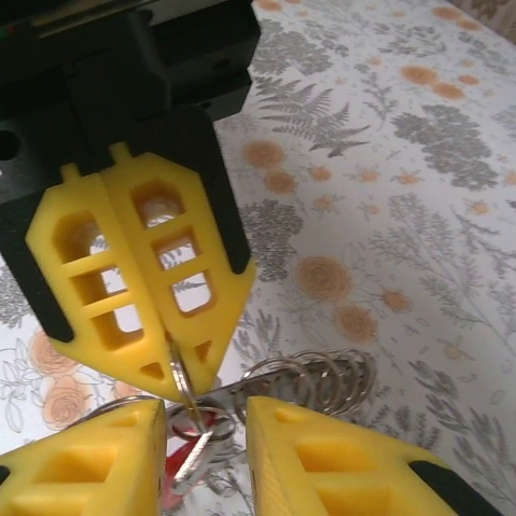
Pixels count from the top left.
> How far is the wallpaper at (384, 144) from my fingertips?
approx. 39.1 cm
